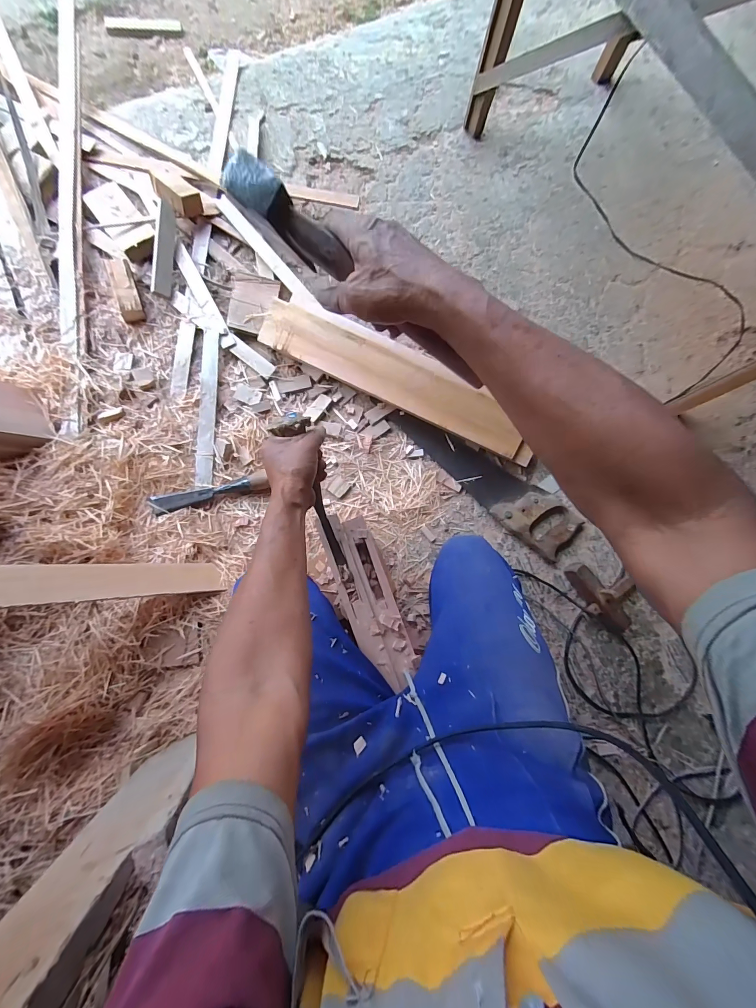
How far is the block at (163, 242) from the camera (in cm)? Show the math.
Endpoints: (168, 202), (160, 296)
True size ≈ 20.0 cm
Apparent size = √((168 - 160)² + (296 - 202)²) = 94 px
Focal length ≈ 360 px
Distance = focal length · true size / apparent size = 360 · 20.0 / 94 = 76.6 cm
